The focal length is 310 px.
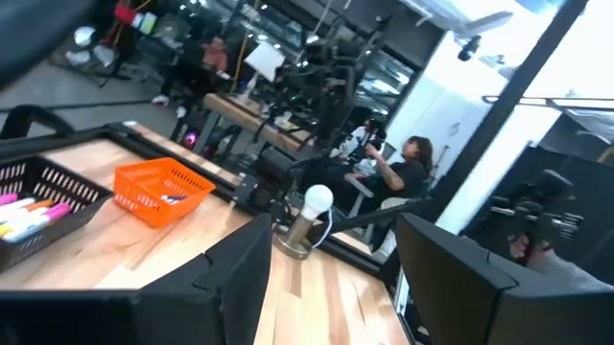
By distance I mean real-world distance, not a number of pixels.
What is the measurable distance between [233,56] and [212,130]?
2.031 metres

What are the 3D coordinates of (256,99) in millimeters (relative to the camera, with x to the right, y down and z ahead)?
(-393, -573, 2333)

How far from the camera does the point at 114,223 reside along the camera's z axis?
0.445 m

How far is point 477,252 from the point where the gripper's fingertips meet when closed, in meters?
0.046

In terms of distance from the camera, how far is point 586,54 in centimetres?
302.2

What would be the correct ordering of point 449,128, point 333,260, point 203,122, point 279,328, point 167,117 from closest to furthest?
point 279,328 < point 333,260 < point 203,122 < point 167,117 < point 449,128

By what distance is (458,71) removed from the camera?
13.530ft

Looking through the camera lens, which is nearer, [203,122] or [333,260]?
[333,260]

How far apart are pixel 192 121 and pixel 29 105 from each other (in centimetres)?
209.2

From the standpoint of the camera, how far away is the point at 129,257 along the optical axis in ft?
1.326

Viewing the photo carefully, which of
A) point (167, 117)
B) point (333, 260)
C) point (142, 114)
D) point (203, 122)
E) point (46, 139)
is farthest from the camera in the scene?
point (167, 117)

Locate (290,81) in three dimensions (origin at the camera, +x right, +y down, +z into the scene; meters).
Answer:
(-0.036, -0.182, 0.602)

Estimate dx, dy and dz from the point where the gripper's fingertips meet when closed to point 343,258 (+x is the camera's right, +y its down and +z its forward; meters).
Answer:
(0.074, 0.181, 0.640)

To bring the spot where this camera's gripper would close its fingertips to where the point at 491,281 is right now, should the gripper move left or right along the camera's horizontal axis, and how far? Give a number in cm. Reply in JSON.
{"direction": "right", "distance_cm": 2.7}

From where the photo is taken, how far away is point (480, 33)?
12.828 ft

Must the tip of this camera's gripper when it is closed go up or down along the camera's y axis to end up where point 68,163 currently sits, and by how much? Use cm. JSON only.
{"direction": "up", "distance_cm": 3.9}

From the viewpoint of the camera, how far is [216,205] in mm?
664

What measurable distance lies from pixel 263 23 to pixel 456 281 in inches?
173.14

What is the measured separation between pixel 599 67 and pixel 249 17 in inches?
148.80

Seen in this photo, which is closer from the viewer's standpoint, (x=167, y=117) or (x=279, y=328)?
(x=279, y=328)

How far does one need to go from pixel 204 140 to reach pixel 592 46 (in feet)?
12.095

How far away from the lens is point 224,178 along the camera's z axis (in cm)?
82.2

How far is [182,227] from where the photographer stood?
1.729 feet

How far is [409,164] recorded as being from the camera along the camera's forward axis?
2.135 meters

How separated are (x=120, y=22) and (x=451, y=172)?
4290 mm

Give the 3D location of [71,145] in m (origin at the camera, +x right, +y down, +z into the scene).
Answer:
(-0.435, -0.056, 0.563)
